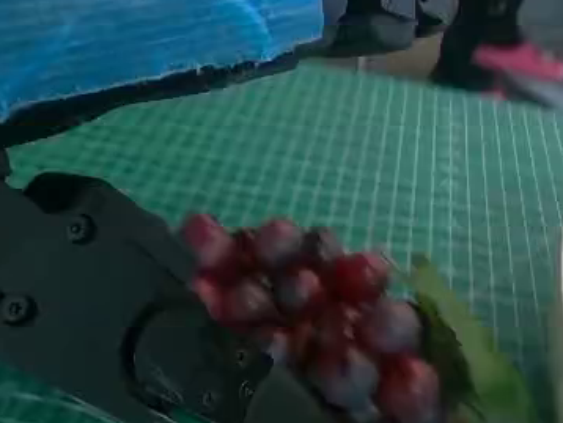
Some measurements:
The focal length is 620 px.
**Question:** Say the depth of point <419, 120>.
**Answer:** 37.8 centimetres

**Question:** distance from point <291, 123> to point <505, 277>?
**Answer:** 15.2 centimetres

**Question:** Estimate how far from the lens point <505, 277> is.
**Answer:** 27.7 centimetres

